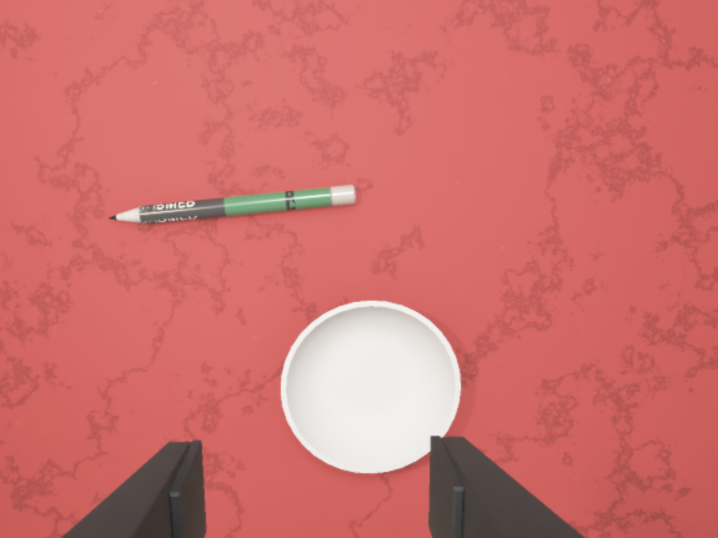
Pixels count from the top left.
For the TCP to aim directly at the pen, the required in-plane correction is 4.1 centimeters to the left and 3.3 centimeters up.
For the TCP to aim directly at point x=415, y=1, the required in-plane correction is 5.7 centimeters to the right and 14.4 centimeters up.
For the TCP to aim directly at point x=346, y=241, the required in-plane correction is 2.0 centimeters to the right and 1.2 centimeters up.
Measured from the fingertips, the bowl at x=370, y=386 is 28.0 centimeters away.
